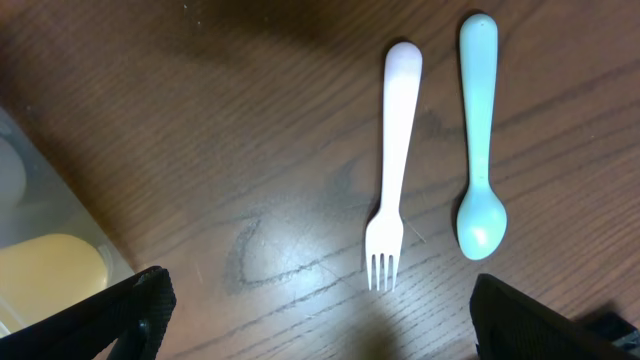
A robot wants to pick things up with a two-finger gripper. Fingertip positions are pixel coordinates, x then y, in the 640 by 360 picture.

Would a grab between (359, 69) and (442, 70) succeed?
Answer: No

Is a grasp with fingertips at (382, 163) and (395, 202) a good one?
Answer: No

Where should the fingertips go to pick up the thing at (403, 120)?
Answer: [[342, 139], [435, 189]]

